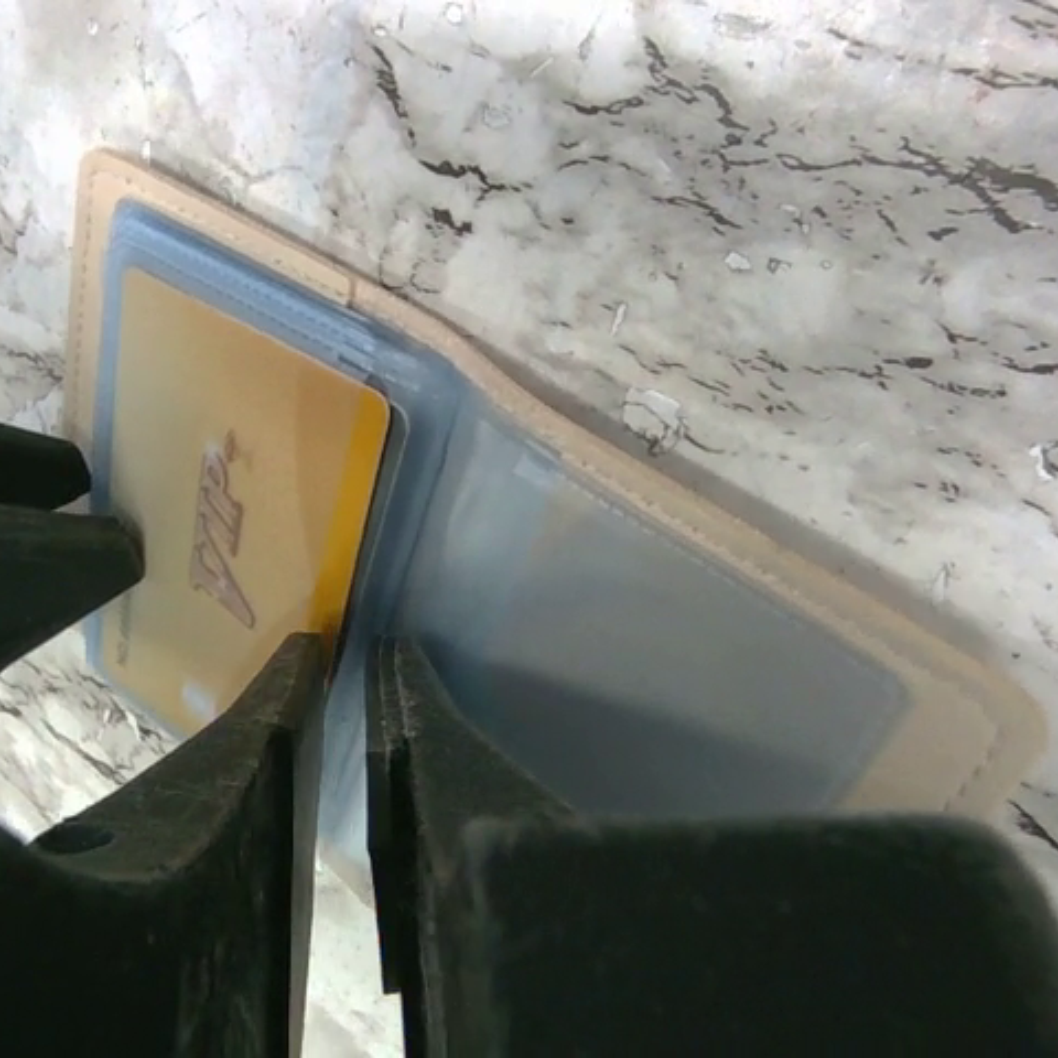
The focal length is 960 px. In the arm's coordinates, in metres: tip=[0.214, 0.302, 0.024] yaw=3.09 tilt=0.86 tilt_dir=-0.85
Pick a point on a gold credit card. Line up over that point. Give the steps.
Gold credit card: at (245, 450)
Going straight down, the gripper lands at: (373, 641)
Error right in the picture ≈ -0.025 m
Error up in the picture ≈ 0.028 m
Picture right, in the arm's axes = (cos(yaw), sin(yaw)) = (cos(3.09), sin(3.09)) = (-0.999, 0.052)
Picture up, in the arm's axes = (-sin(yaw), cos(yaw)) = (-0.052, -0.999)
Move = error right × picture right + error up × picture up = -0.025 × (-0.999, 0.052) + 0.028 × (-0.052, -0.999) = (0.024, -0.029) m
Goal = tip + move = (0.214, 0.302) + (0.024, -0.029) = (0.238, 0.273) m
Distance to move = √(0.024² + (-0.029)²) = 0.038 m
Already lined up (within 0.02 m)? 0.038 ≥ 0.02, so no
